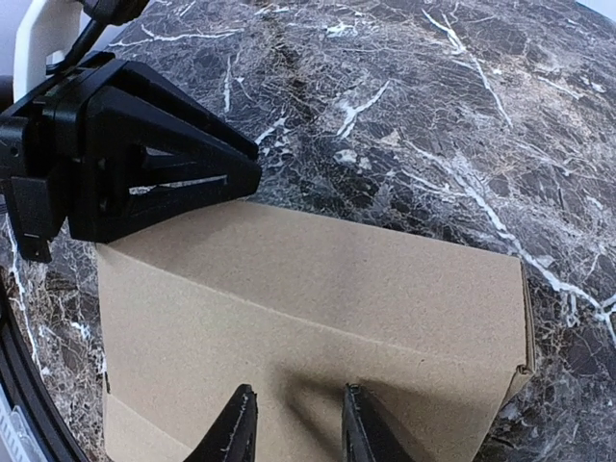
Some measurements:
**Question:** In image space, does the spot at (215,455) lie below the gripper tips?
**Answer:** yes

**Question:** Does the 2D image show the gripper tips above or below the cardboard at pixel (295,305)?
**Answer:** below

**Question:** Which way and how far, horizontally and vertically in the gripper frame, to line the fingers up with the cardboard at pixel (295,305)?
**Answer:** left: 0.1 cm, up: 2.4 cm

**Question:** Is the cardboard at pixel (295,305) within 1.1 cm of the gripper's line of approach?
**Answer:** no

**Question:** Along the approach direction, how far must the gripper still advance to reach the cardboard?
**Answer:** 1.8 cm

